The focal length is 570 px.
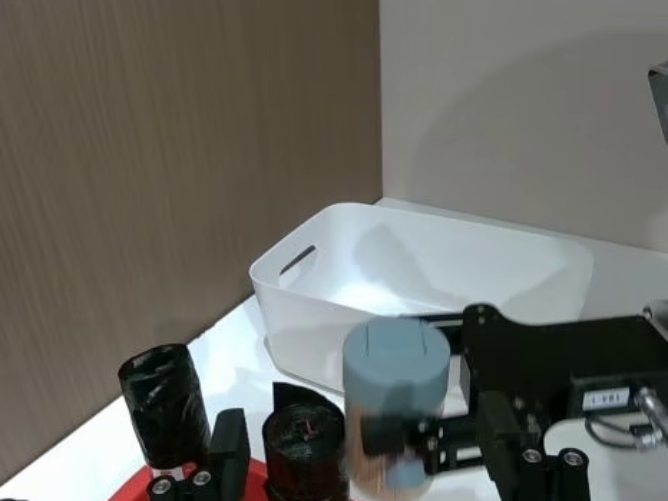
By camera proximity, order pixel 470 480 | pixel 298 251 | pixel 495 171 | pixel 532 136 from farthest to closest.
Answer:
1. pixel 495 171
2. pixel 532 136
3. pixel 298 251
4. pixel 470 480

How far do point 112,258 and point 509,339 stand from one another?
15.50 inches

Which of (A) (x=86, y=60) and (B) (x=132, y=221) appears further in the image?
(B) (x=132, y=221)

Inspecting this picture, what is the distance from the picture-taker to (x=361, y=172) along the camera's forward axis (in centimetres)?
89.8

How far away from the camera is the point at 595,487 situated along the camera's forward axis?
0.450 meters

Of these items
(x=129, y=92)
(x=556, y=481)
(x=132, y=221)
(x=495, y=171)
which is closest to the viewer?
(x=556, y=481)

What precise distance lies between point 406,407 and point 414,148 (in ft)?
2.278

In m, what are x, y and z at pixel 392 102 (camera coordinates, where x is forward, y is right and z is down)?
(0.883, 0.092, -0.234)

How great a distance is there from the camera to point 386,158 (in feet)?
3.071

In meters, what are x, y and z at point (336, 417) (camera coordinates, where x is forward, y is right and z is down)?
(0.315, 0.001, 0.092)

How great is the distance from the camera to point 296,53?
0.690 meters

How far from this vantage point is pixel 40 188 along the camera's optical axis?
460 millimetres

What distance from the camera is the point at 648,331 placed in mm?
275

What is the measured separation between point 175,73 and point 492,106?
45.8 cm

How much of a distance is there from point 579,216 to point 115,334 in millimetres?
628

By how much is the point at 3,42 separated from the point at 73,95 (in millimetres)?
66

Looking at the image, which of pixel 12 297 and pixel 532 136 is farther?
pixel 532 136

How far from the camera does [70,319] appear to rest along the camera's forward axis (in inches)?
20.24

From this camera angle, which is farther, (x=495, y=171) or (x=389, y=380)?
(x=495, y=171)

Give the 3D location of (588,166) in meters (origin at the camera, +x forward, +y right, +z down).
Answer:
(0.759, 0.346, -0.114)

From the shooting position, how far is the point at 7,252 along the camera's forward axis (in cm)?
45.0

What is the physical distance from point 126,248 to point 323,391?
237mm

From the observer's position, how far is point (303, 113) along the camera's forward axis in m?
0.729
